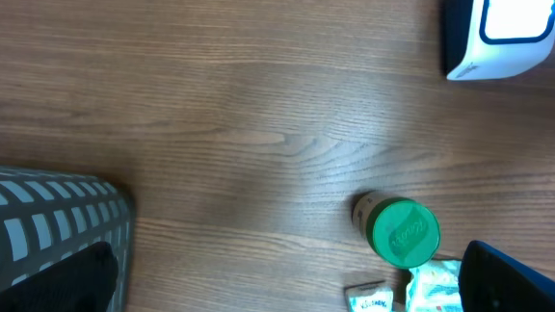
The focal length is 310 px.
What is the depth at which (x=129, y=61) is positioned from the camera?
0.389 metres

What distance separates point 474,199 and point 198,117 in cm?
35.4

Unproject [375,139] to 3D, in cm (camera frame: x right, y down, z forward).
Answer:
(12.0, -2.1, 38.7)

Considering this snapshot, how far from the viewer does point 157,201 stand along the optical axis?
0.388 meters

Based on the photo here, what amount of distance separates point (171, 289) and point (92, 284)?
0.348 metres

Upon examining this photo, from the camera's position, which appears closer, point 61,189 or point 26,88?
point 61,189

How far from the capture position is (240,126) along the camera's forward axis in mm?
388

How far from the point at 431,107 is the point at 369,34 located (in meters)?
0.118

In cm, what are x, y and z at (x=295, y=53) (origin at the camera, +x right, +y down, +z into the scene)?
(2.2, -12.8, 38.7)

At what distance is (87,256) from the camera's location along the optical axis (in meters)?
0.078

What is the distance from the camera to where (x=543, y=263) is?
386 millimetres

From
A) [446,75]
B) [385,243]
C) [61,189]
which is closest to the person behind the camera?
[61,189]

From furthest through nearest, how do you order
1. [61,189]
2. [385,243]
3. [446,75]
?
[446,75] → [385,243] → [61,189]

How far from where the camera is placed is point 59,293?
0.218ft

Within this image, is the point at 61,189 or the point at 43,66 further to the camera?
the point at 43,66

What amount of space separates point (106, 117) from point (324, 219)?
30.2 cm

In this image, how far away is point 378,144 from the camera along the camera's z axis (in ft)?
1.269

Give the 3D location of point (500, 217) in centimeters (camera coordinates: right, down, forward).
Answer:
(27.1, 7.4, 38.6)

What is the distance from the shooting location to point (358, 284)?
387 mm

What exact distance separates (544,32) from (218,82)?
352 mm

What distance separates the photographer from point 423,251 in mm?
302

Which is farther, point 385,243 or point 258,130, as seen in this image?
point 258,130

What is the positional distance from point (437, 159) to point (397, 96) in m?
0.091
